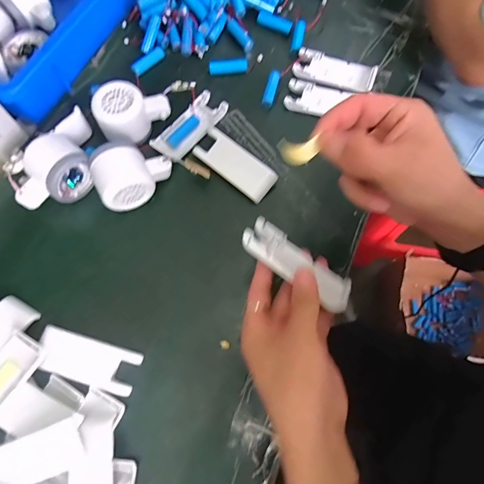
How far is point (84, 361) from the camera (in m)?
0.330
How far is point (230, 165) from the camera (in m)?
0.398
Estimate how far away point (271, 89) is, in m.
0.445
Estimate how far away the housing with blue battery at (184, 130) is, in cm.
42.8
